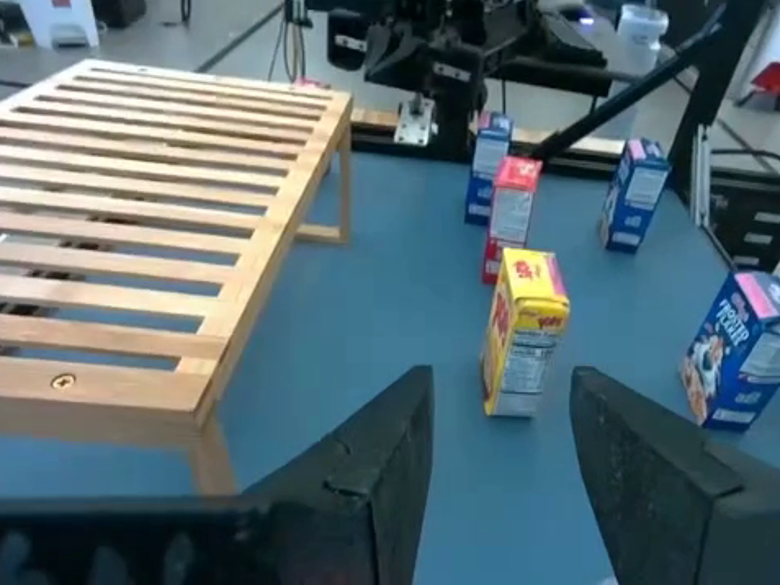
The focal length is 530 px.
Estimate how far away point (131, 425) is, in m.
0.214
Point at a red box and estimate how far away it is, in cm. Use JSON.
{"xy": [514, 187], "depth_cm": 50.5}
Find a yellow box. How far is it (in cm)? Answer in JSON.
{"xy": [528, 306], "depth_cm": 36.4}
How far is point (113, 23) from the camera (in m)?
3.685
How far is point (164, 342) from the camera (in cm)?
23.4
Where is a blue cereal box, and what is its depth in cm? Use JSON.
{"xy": [754, 337], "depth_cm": 39.0}
